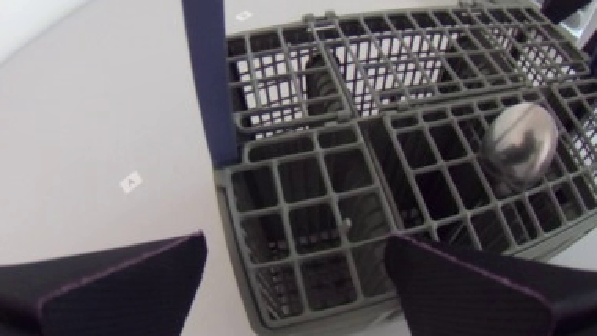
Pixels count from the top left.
> Figure out whether pixel [443, 112] or pixel [129, 280] is nearer the camera.
Pixel [129, 280]
> Which one is farther, camera-wise: pixel [538, 335] or pixel [91, 121]?
Pixel [91, 121]
> Nearer to camera: pixel [66, 143], or pixel [395, 145]?
Pixel [395, 145]
> Quick one: depth of pixel [137, 321]? Give it in cm. Don't use digits.
Seven centimetres
> Work out how far pixel [137, 321] is from pixel [395, 145]. Give it in cm. Don't use digits.
Twelve centimetres
> Could you work out the distance between pixel [538, 335] and pixel [443, 112]? Give it in cm. Don't use digits.
Twelve centimetres
